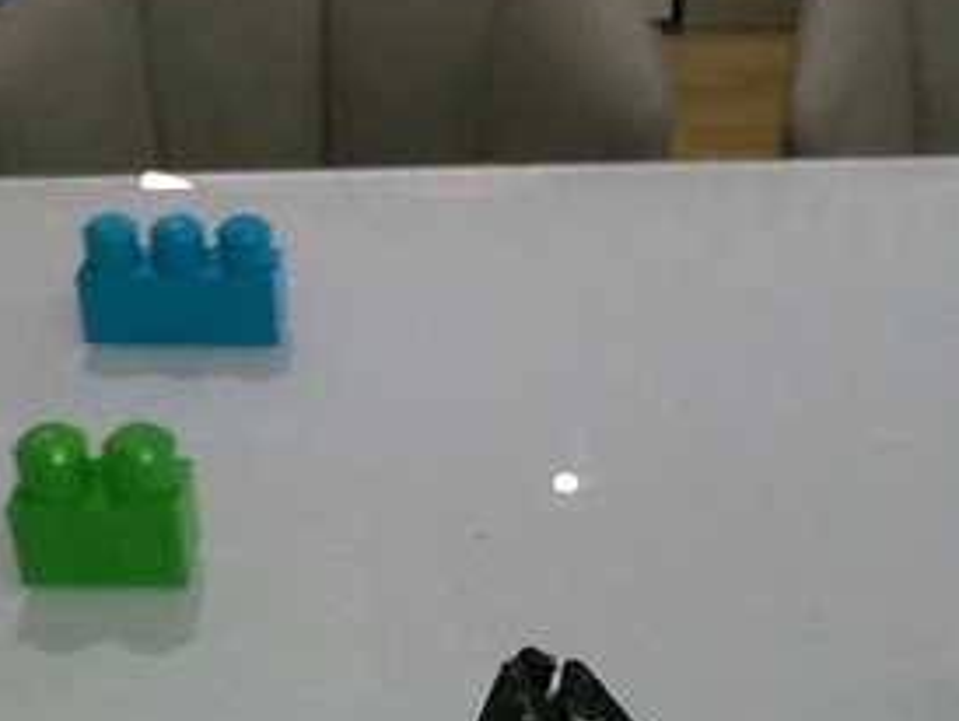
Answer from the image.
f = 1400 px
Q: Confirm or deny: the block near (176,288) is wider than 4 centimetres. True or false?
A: True
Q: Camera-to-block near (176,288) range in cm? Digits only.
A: 65.5
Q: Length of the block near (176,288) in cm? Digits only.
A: 9.6
